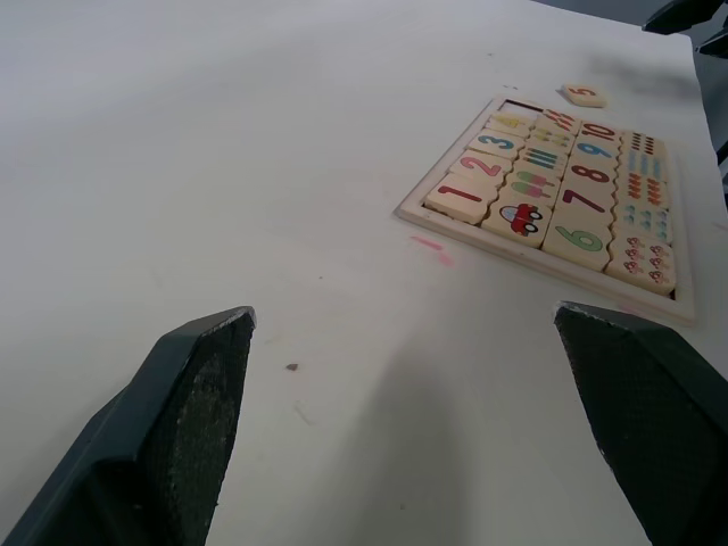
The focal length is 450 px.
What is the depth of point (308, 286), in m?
0.166
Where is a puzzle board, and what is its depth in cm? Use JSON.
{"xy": [572, 198], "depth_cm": 23.2}
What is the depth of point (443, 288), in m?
0.175
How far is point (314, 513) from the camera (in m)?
0.108
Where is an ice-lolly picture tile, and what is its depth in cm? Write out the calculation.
Pixel: (494, 142)
Opposite edges: (474, 137), (518, 149)
Span in the image = √((518 − 474)² + (149 − 137)²) = 46 px
Real span ≈ 2.7 cm
Depth = focal length × real span / span in the image = 450 × 2.7 / 46 = 26.4 cm
